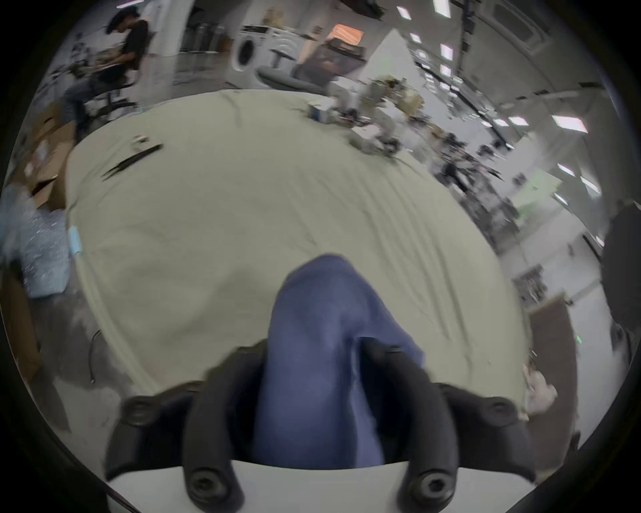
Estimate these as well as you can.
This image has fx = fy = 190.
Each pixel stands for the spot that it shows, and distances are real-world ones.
[INFO] the spot at x=285, y=259 distance from the spot at x=277, y=250: 14 millimetres.
[INFO] the spot at x=285, y=259 distance to camera: 219 millimetres.
[INFO] front-most of the spot at x=322, y=198, the spot at x=412, y=226: The spot at x=322, y=198.
[INFO] depth of the spot at x=209, y=205: 207 millimetres.
[INFO] depth reading for the spot at x=394, y=190: 454 millimetres.
[INFO] dist the spot at x=209, y=205 to the spot at x=412, y=226: 400 millimetres.
